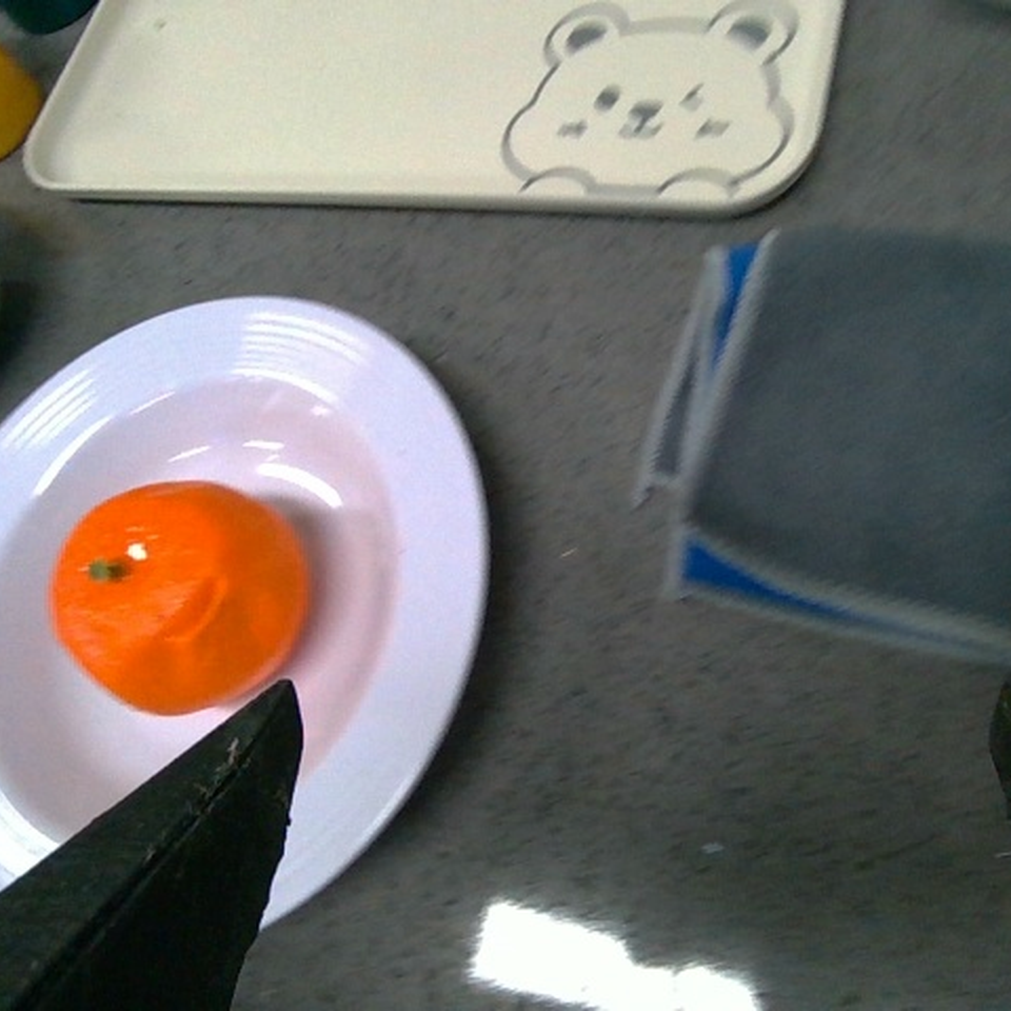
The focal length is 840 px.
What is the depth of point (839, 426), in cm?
25.9
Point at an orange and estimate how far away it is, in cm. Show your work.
Position in the image: (180, 578)
Edge pixels: (150, 486), (209, 703)
Apparent span = √((209 − 150)² + (703 − 486)²) = 225 px
Real span ≈ 7.0 cm
Depth = focal length × real span / apparent span = 840 × 7.0 / 225 = 26.1 cm
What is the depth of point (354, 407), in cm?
28.8
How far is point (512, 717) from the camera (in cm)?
26.7
